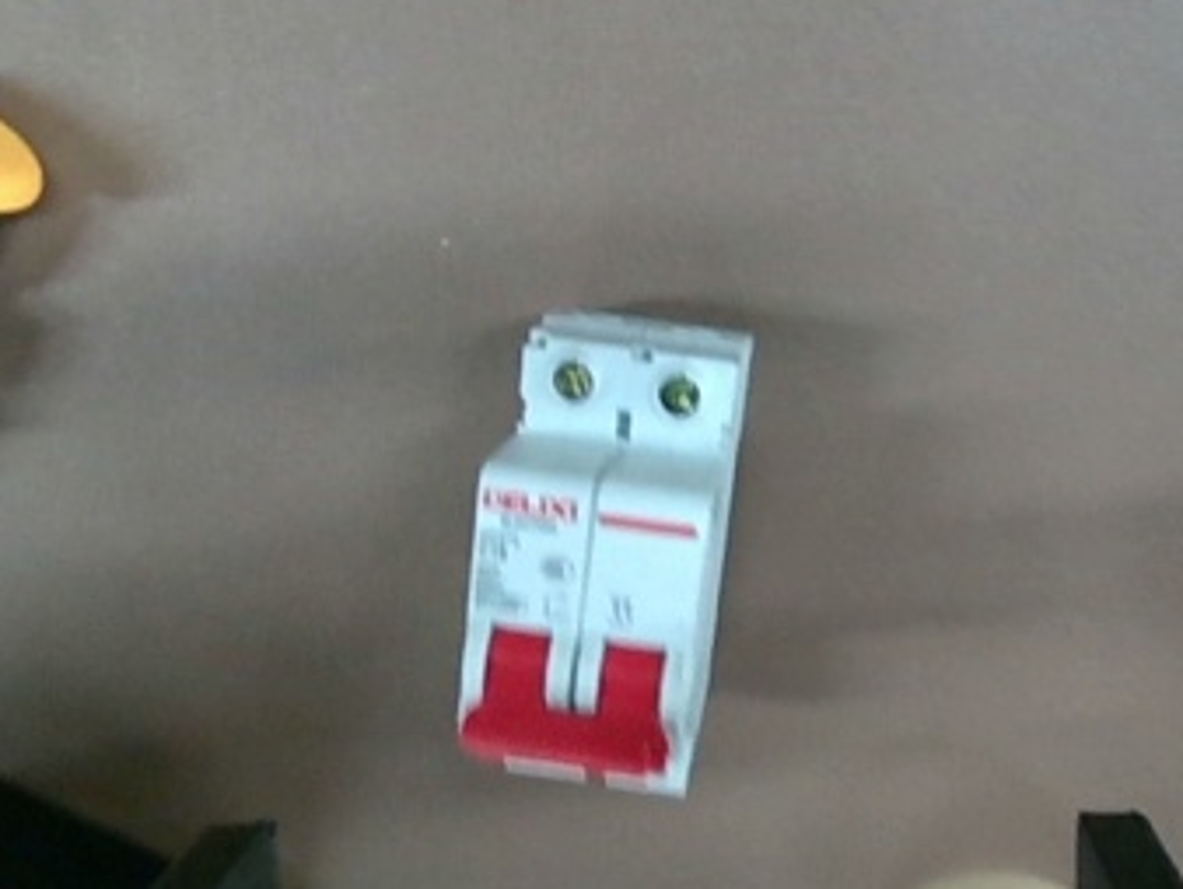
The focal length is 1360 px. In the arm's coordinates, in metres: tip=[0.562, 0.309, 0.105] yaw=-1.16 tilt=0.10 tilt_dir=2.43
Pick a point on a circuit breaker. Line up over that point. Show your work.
Circuit breaker: pixel (603, 558)
Where the gripper would land: (755, 564)
Error right in the image ≈ -0.017 m
Error up in the image ≈ 0.022 m
Image right, in the arm's axes = (cos(yaw), sin(yaw)) = (cos(-1.16), sin(-1.16)) = (0.399, -0.917)
Image up, in the arm's axes = (-sin(yaw), cos(yaw)) = (0.917, 0.399)
Move = error right × image right + error up × image up = -0.017 × (0.399, -0.917) + 0.022 × (0.917, 0.399) = (0.013, 0.024) m
Goal = tip + move = (0.562, 0.309) + (0.013, 0.024) = (0.575, 0.333) m
Length of the move = √(0.013² + 0.024²) = 0.027 m
Lined up before moving (within 0.02 m)? 0.027 ≥ 0.02, so no
